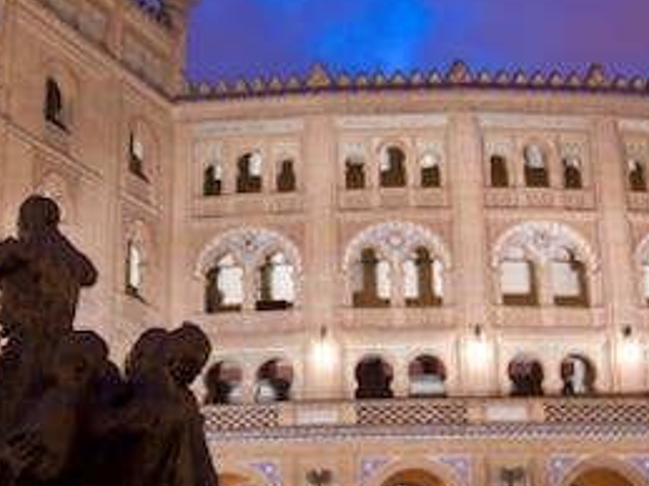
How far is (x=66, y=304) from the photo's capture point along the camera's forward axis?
6313 millimetres

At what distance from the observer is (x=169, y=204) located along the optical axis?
31473 mm

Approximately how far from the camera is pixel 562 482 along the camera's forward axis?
25.6 m

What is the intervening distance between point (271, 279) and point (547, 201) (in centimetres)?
730

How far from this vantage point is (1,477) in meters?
5.51

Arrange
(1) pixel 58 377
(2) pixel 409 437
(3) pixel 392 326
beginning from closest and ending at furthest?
1. (1) pixel 58 377
2. (2) pixel 409 437
3. (3) pixel 392 326

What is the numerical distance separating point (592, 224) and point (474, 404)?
7.59 meters

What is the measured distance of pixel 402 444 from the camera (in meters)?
25.5

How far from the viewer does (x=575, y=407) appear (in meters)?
26.1

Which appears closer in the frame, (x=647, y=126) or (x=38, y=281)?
(x=38, y=281)

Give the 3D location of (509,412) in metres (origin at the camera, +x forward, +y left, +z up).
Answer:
(26.01, -3.90, -3.58)

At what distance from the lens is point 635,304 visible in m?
30.6

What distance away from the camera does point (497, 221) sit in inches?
1227

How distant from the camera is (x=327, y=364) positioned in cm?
2958

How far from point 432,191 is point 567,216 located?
11.5 feet

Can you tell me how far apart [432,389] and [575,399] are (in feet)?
15.2

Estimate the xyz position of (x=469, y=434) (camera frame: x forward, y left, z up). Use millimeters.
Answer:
(25525, -3002, -3987)

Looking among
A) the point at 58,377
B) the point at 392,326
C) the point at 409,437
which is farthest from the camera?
the point at 392,326

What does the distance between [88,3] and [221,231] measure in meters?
6.62

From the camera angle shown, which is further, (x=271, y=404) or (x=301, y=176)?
(x=301, y=176)

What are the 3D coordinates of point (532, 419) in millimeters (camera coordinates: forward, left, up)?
(25805, -4343, -3708)

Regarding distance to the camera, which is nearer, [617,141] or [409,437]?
[409,437]

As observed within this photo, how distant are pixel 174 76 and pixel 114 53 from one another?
347 cm
